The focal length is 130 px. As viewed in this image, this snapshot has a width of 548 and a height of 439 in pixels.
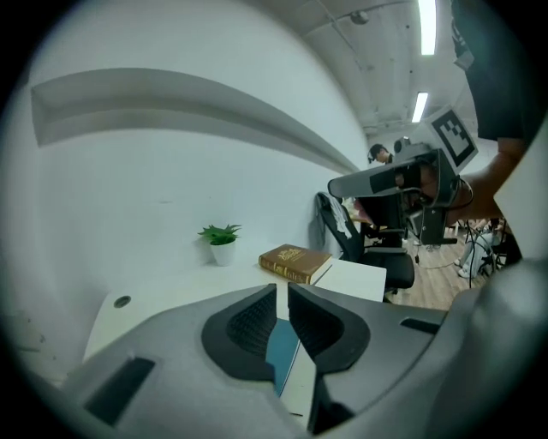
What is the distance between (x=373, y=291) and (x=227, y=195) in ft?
2.159

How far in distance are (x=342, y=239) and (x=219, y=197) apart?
91.9cm

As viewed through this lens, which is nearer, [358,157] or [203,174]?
[203,174]

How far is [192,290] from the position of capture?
0.349 meters

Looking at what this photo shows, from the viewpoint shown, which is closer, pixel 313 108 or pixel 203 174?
pixel 203 174

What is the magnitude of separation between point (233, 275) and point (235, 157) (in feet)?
1.774

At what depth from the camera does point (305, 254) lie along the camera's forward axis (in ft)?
1.534

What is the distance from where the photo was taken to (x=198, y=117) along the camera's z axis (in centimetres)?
43.4

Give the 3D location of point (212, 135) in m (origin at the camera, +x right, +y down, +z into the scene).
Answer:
(-0.296, -0.390, 0.497)

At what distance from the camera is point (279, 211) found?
83.7cm

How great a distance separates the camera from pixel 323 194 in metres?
1.112

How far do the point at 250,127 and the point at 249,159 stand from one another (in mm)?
202

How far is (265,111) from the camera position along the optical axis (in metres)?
0.564

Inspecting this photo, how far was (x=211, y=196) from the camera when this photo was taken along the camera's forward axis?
52.4 centimetres

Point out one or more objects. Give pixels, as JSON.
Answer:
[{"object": "notebook", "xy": [282, 351]}]

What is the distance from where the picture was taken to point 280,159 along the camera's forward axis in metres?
0.818

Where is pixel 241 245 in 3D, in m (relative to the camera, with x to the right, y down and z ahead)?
(-0.183, 0.135, 0.650)
